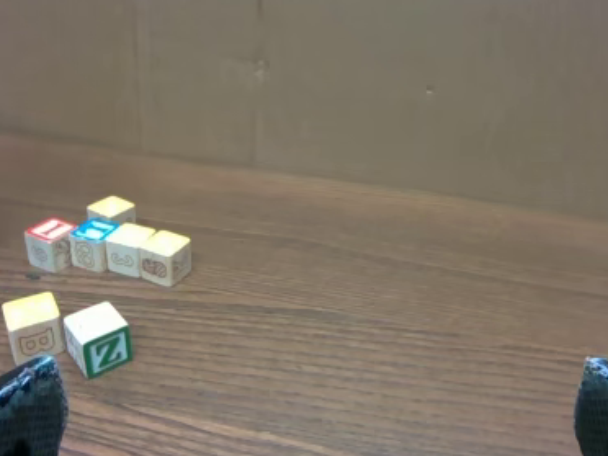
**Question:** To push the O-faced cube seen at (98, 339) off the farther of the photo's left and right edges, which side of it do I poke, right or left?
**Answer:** Left

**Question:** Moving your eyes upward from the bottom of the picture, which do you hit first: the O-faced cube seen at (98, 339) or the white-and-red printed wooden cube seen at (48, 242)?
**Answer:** The O-faced cube

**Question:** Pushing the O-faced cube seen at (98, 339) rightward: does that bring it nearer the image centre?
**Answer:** Yes

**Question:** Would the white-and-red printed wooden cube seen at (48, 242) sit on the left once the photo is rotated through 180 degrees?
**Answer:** No

